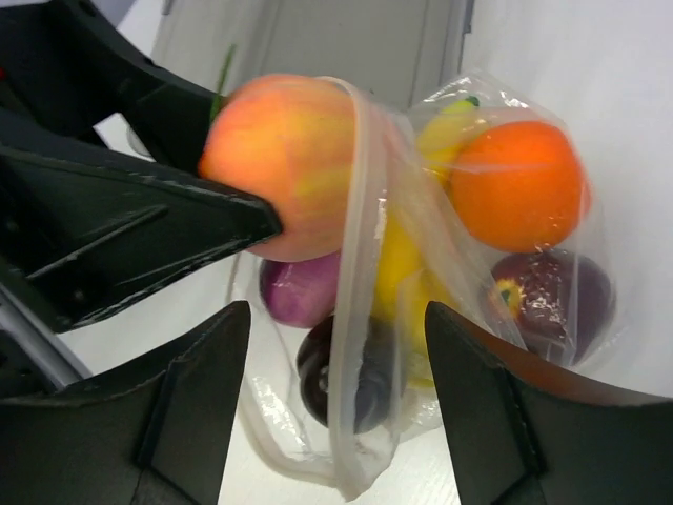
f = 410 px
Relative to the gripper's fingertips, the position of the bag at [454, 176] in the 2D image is higher.
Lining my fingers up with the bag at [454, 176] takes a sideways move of 2.7 inches right.
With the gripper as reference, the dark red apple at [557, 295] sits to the right.
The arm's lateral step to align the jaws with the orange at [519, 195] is 3.9 inches right.
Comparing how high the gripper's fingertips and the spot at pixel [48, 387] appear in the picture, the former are higher.
